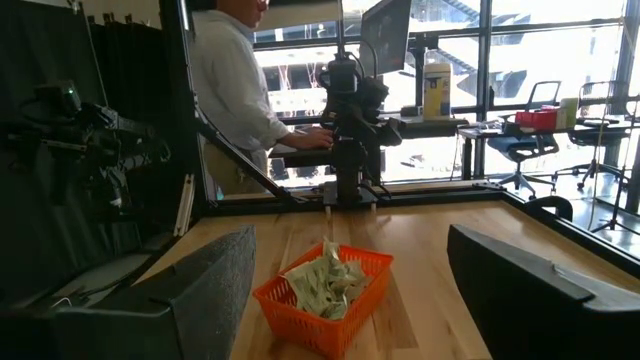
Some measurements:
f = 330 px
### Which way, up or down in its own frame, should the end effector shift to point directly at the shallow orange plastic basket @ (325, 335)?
It's down.

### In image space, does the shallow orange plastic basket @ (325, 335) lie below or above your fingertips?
In the picture, the shallow orange plastic basket @ (325, 335) is below the fingertips.

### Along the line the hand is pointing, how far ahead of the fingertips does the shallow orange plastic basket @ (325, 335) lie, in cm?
15.5 centimetres ahead.

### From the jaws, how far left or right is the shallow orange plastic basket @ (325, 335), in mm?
My estimate is 11 millimetres to the left.

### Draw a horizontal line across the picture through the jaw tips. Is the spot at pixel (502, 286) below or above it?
The spot at pixel (502, 286) appears below the jaw tips in the picture.

